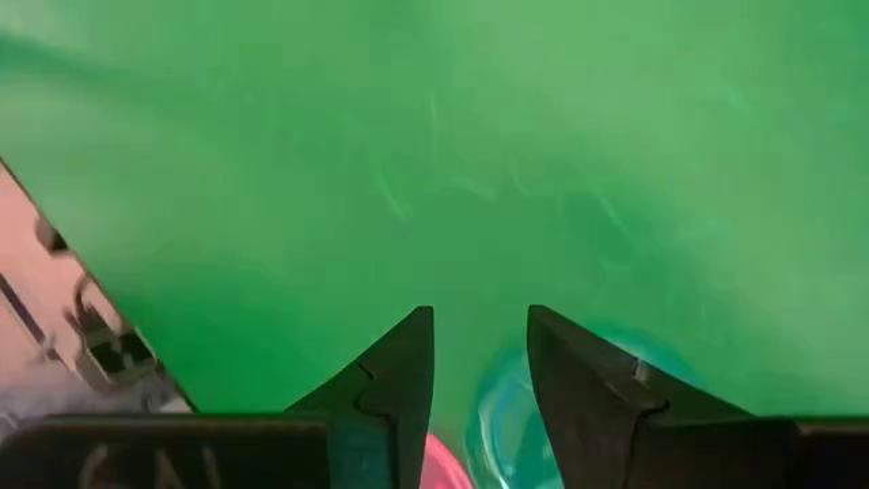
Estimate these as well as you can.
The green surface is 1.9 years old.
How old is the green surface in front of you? 1.9 years
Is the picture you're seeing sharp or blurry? It is rather blurry, with soft edges and little fine detail.
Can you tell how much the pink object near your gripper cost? No, the photo can't show that.
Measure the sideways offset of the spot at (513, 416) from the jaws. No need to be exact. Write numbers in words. right by forty-two millimetres
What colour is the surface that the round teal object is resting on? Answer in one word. Green
